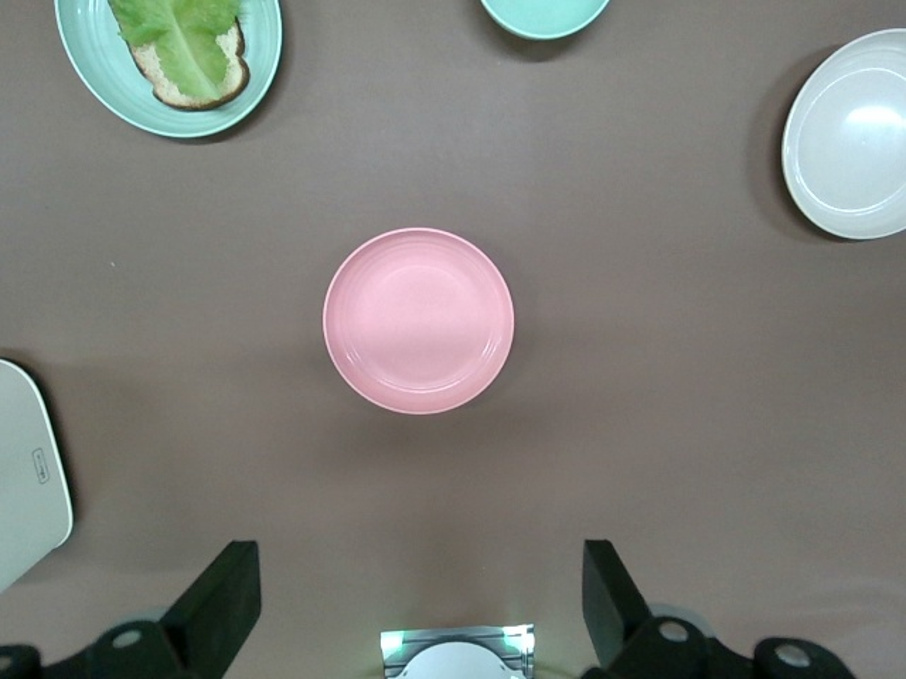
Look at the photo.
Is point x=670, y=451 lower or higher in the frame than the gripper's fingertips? Higher.
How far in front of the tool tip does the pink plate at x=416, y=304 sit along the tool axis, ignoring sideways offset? 0.430 m.
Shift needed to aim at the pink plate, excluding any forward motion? Left by 0.034 m; up by 0.068 m.
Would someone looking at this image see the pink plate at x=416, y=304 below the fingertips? No.
